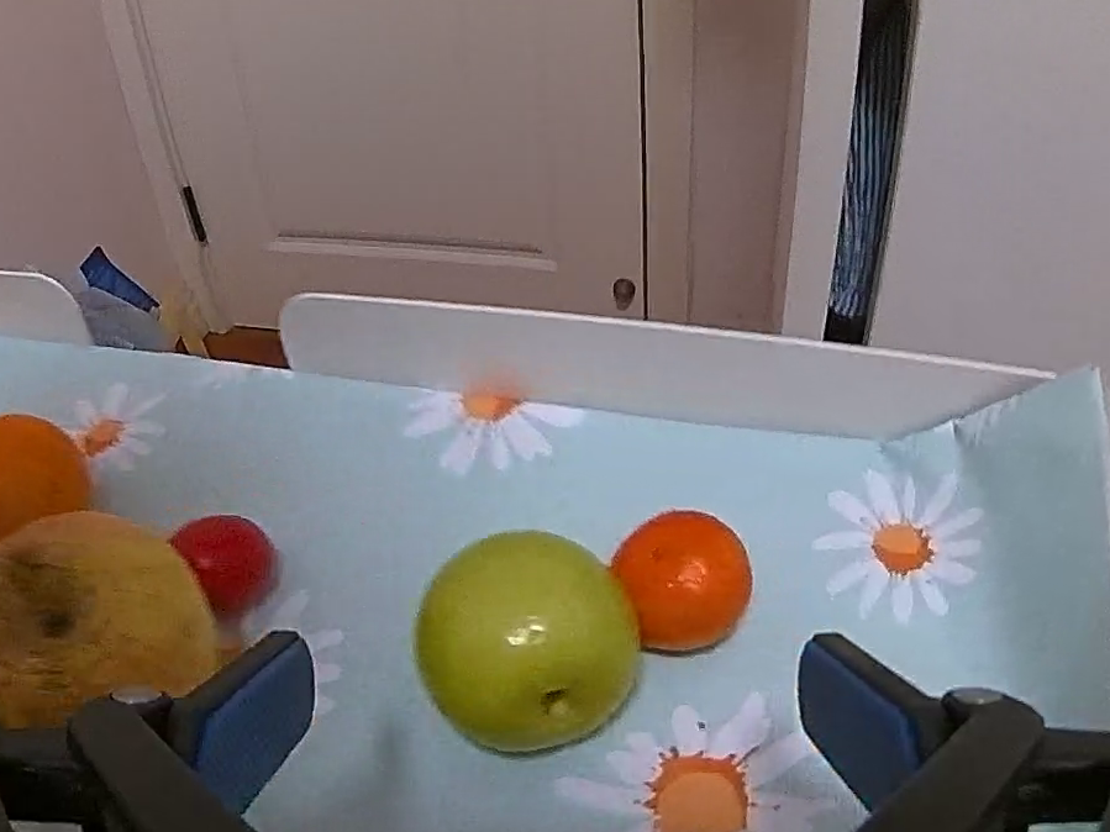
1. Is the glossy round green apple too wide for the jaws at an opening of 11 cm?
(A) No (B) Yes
A
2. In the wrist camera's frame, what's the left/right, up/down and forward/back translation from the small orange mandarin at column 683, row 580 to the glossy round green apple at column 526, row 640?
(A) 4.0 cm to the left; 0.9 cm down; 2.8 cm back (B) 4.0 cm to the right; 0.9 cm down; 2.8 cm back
A
